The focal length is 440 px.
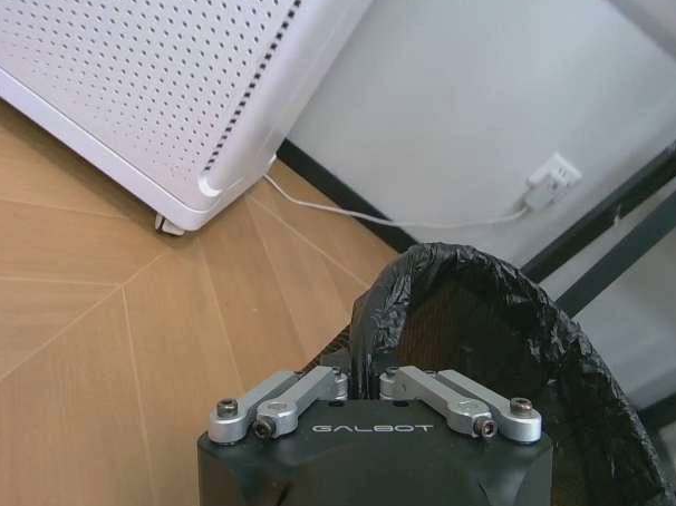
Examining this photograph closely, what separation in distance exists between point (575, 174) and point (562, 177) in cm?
2.6

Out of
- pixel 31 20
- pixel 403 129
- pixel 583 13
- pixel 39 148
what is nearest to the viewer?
pixel 31 20

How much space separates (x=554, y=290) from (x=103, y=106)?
1.051 meters

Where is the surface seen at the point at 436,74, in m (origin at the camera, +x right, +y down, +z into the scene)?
(0.215, -0.390, 0.961)

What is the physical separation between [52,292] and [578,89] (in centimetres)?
100.4

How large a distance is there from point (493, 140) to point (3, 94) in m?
0.910

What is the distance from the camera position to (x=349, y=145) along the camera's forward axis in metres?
1.083

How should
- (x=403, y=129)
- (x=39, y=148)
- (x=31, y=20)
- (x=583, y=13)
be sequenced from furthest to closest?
(x=403, y=129)
(x=583, y=13)
(x=39, y=148)
(x=31, y=20)

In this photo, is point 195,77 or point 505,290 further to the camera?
point 195,77

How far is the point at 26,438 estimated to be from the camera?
0.426 m

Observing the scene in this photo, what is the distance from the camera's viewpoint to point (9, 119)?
0.702 m

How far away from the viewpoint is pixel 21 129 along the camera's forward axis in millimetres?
703

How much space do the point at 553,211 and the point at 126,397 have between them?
95.2 cm

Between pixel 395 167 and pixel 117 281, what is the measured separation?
0.694 m

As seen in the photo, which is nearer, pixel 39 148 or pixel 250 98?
pixel 250 98

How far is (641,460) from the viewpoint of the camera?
239mm

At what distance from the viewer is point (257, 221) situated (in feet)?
2.981

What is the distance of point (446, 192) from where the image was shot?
1.073 m

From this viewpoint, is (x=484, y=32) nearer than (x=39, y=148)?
No

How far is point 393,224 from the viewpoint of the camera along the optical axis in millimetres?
1127

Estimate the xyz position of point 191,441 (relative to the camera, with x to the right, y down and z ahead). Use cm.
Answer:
(-17.6, 22.7, 51.8)

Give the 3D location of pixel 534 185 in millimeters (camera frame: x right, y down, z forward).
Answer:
(449, -154, 1003)

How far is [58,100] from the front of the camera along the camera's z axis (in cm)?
62.6
